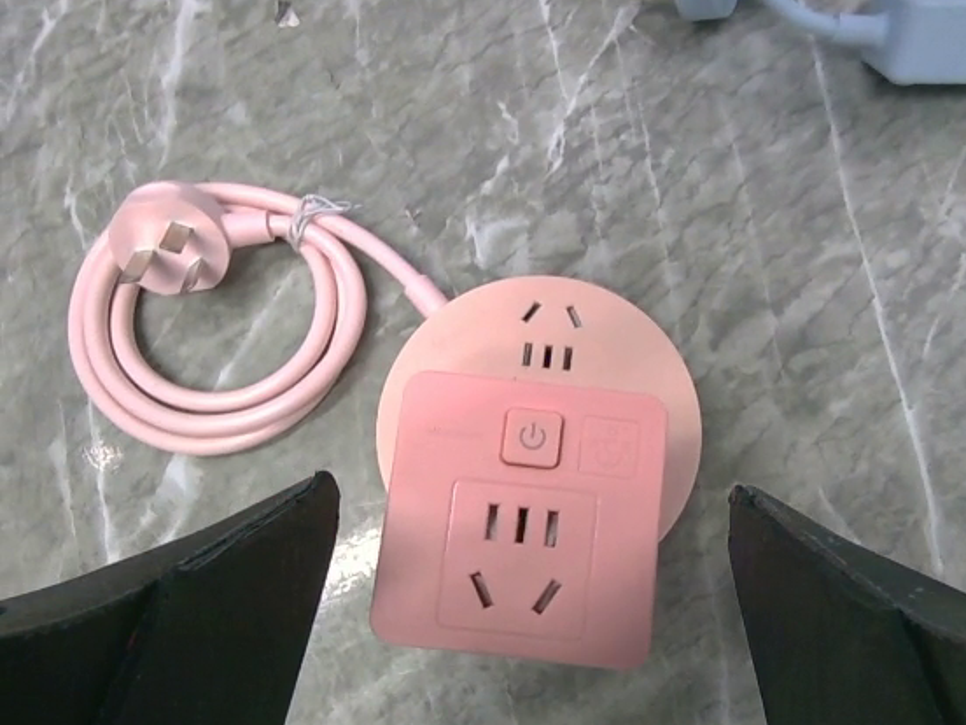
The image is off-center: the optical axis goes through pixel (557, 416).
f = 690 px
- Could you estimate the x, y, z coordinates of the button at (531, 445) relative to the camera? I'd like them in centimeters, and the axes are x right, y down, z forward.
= (-0.6, 0.6, 14.7)
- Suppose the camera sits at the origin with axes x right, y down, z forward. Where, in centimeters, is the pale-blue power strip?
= (12.6, -13.3, 23.7)
